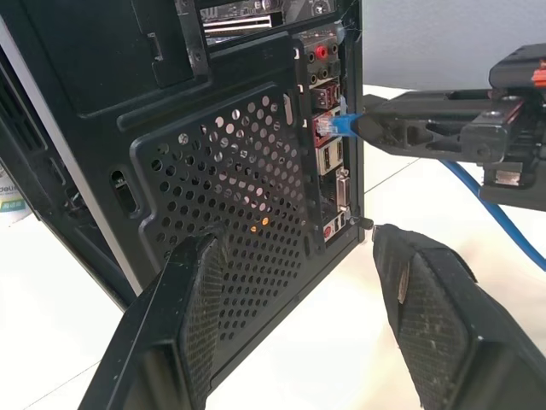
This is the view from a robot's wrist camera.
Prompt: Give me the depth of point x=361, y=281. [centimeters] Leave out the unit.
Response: 27.3

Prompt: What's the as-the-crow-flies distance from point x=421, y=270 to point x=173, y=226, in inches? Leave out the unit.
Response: 4.6

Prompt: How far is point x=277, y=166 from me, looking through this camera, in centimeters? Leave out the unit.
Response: 19.8

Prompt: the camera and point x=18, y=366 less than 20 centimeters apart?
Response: no

